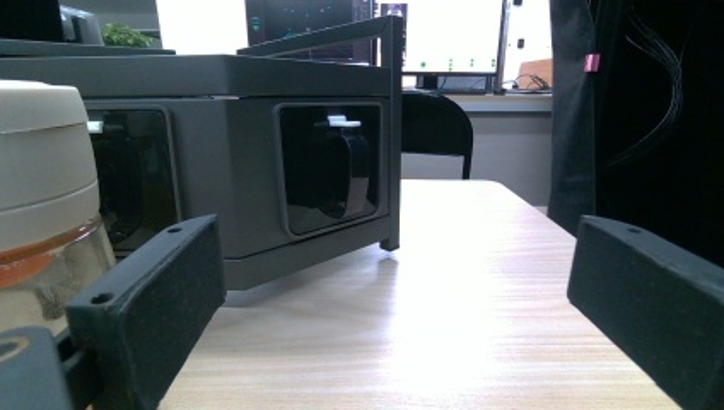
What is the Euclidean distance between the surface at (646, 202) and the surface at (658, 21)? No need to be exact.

56 centimeters

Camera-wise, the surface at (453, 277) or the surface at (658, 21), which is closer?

the surface at (453, 277)

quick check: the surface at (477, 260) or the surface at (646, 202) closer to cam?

the surface at (477, 260)

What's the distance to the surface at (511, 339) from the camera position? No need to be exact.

19 centimeters

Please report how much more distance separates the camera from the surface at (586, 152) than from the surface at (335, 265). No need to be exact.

97 centimeters

